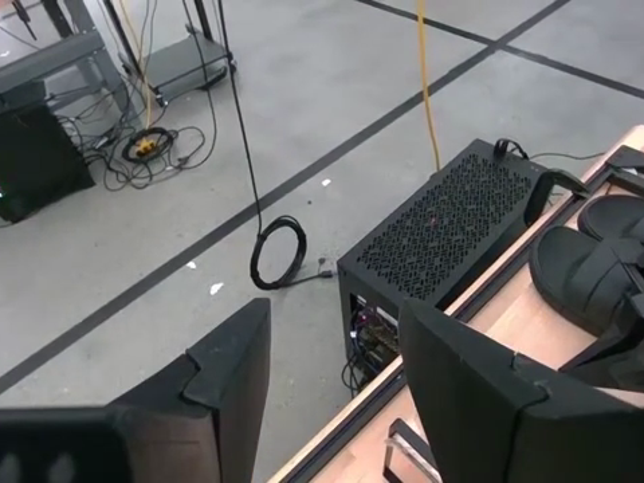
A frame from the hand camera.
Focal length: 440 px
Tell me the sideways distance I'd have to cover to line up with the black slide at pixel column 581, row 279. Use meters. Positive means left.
-0.260
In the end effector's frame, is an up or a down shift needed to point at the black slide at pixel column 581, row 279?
down
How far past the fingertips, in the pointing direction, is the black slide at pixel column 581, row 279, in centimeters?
28.2
